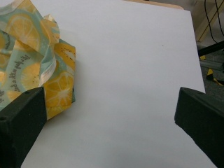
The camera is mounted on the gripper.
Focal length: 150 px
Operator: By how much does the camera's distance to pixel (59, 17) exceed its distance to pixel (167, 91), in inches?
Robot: ~4.0 in
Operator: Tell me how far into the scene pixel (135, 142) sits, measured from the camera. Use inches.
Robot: ~6.3 in
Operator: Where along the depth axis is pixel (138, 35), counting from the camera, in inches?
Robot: ~11.1 in
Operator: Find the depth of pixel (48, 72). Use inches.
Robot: ~5.0 in
